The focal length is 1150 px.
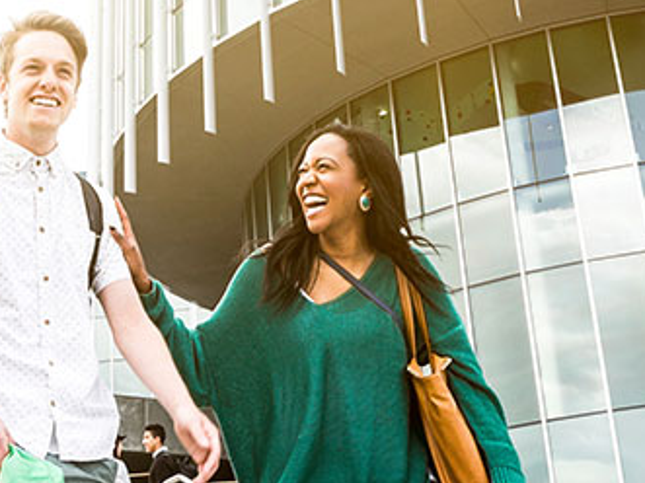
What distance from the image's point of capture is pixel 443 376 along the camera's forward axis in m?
2.77

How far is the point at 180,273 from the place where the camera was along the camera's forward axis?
2488 cm

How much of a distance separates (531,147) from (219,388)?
46.4 feet

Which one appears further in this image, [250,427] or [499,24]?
[499,24]

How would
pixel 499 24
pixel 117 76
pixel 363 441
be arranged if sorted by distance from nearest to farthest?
pixel 363 441
pixel 499 24
pixel 117 76

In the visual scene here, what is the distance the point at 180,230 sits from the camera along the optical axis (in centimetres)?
2286

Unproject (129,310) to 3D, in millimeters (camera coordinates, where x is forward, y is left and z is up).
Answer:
(2887, 445, -167)

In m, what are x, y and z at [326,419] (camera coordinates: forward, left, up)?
(2.68, -0.02, -0.41)

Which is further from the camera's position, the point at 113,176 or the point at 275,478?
the point at 113,176

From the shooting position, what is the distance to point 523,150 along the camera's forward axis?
16578 millimetres

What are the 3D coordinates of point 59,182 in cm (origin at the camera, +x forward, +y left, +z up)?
(294, 61, 14)

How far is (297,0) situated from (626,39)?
4791 millimetres

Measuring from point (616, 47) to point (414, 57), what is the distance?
318cm

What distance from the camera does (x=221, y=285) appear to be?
84.5ft

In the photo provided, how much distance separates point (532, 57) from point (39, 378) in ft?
50.1

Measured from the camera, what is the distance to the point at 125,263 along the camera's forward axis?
9.65 feet

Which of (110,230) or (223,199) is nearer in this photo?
(110,230)

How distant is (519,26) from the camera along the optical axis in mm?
17077

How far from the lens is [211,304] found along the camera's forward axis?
2663 centimetres

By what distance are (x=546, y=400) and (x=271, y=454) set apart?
42.0ft

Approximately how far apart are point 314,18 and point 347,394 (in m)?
14.7

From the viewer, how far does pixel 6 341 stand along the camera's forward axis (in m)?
2.65

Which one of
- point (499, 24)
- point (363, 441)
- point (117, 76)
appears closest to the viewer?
point (363, 441)
